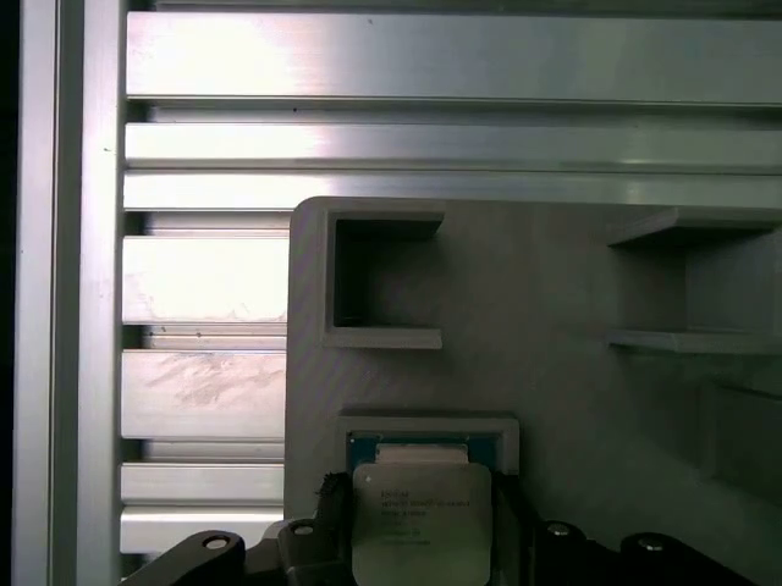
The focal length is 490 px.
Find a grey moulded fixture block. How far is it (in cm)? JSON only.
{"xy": [373, 237], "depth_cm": 15.6}
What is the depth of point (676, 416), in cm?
16.3
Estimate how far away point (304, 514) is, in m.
0.16
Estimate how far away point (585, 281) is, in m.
0.16
